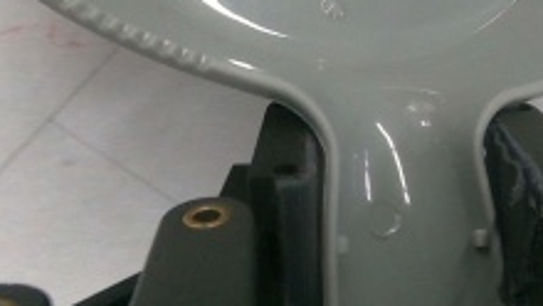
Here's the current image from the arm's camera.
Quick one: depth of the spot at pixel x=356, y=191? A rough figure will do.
I'd estimate 9 cm.
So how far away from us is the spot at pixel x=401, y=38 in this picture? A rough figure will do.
Approximately 12 cm.
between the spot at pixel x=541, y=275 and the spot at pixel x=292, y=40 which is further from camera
The spot at pixel x=292, y=40 is further.
